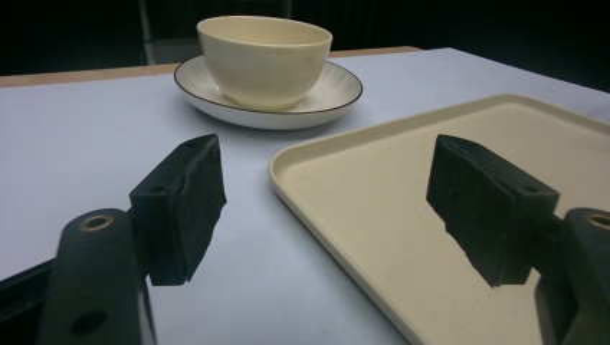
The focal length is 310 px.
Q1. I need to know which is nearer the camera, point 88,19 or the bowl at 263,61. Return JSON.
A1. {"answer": "bowl at 263,61"}

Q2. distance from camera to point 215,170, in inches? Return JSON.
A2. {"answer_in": 3.8}

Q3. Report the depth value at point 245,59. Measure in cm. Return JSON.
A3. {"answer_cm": 24.3}

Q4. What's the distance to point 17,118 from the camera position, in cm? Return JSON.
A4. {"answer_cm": 25.3}

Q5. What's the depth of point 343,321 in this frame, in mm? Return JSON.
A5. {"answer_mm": 139}

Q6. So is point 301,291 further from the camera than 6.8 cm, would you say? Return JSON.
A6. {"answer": true}

